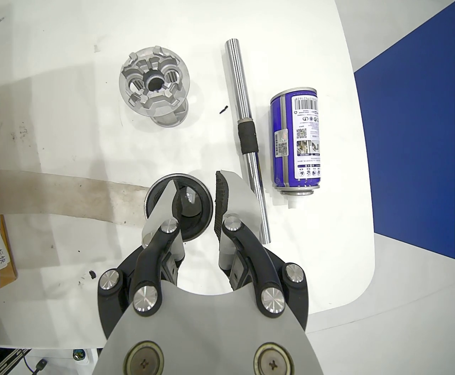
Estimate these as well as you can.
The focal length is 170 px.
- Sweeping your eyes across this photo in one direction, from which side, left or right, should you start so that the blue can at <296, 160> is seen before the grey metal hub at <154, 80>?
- Right
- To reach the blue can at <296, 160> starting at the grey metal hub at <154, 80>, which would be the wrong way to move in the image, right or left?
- Left
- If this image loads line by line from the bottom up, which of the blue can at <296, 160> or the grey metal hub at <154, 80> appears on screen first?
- The blue can
